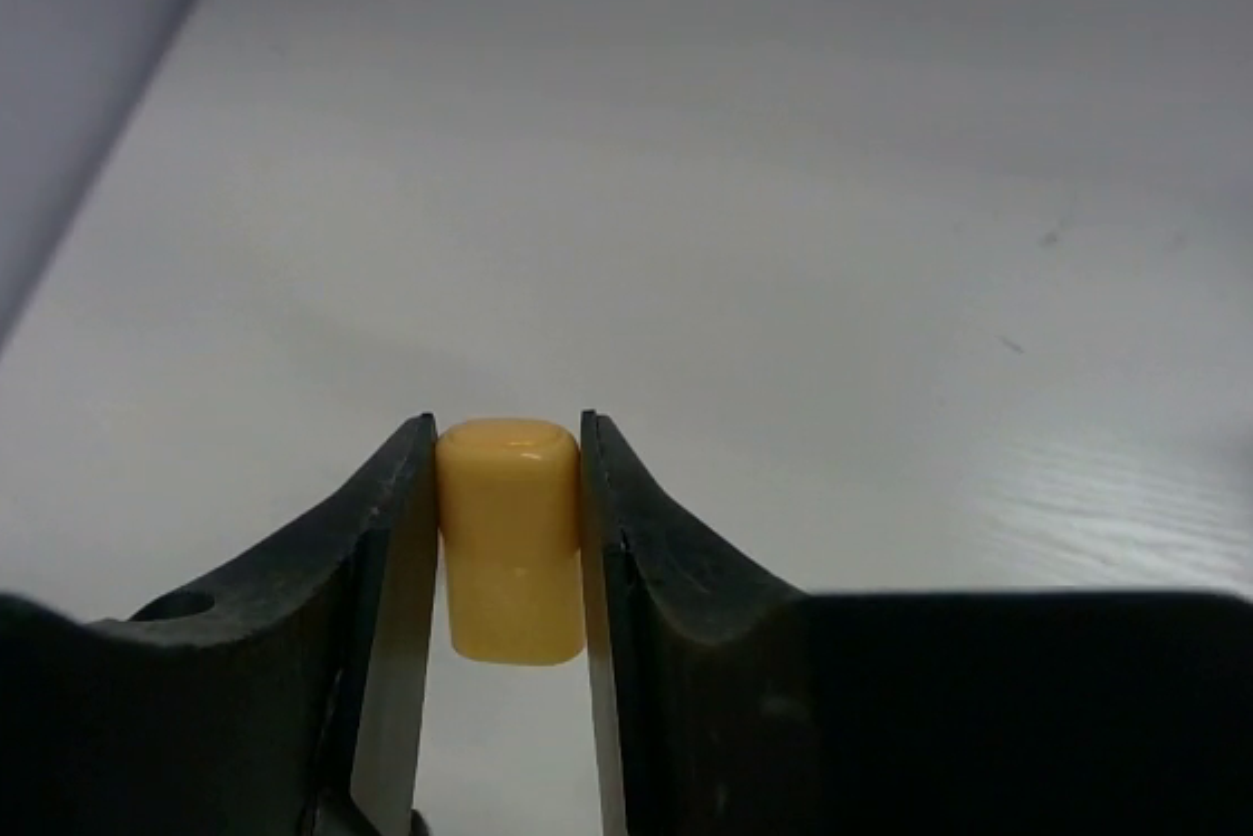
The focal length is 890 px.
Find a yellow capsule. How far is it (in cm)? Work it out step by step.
Position in the image: (505, 468)
Endpoints: (505, 422), (514, 663)
Span in the image = sqrt((514 - 505)^2 + (663 - 422)^2) = 241 px
Real span: about 3.9 cm
Distance from the camera = focal length * real span / span in the image = 890 * 3.9 / 241 = 14.4 cm
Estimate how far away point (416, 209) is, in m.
0.52
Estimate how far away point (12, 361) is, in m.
0.62
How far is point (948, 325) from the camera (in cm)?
37.2
